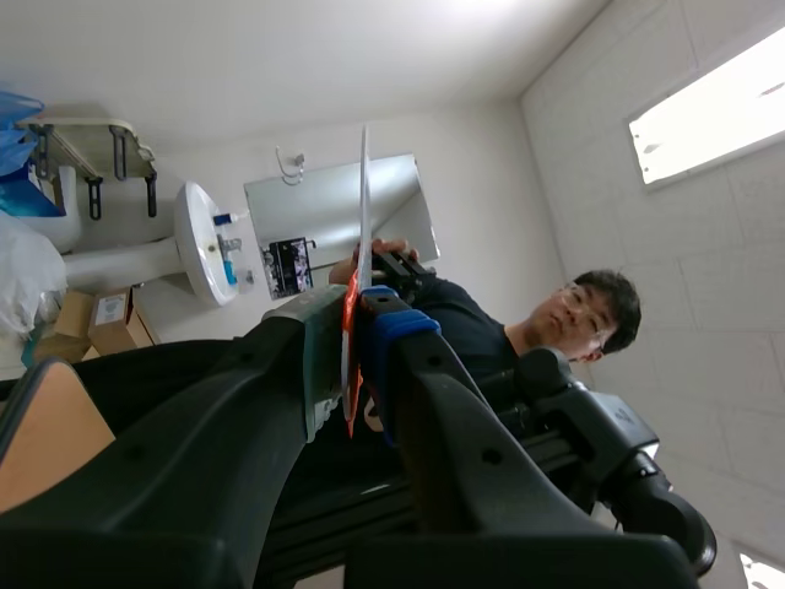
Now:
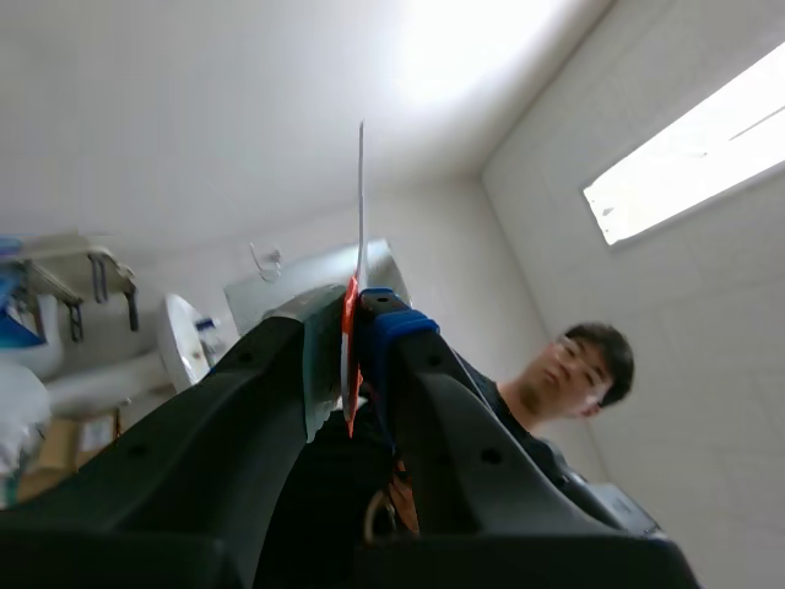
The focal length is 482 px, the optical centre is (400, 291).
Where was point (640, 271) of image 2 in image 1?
[673, 215]
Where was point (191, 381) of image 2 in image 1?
[205, 272]
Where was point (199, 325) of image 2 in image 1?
[216, 219]
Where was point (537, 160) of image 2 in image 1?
[585, 86]
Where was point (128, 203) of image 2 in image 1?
[153, 76]
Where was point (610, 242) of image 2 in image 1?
[647, 181]
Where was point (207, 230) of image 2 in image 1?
[232, 120]
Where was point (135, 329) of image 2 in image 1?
[153, 215]
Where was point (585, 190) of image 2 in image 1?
[631, 123]
